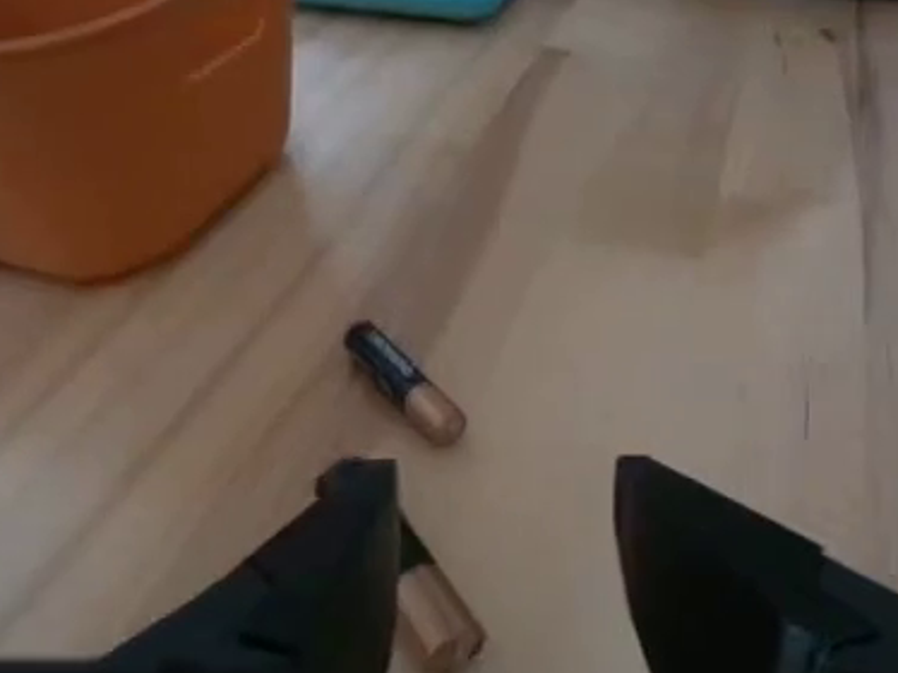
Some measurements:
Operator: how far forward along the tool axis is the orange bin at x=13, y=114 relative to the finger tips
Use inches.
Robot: Estimated 4.0 inches.
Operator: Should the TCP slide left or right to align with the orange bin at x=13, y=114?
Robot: The orange bin at x=13, y=114? left.
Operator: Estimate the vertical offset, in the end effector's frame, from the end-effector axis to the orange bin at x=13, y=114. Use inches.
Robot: You'd move 1.9 inches up.
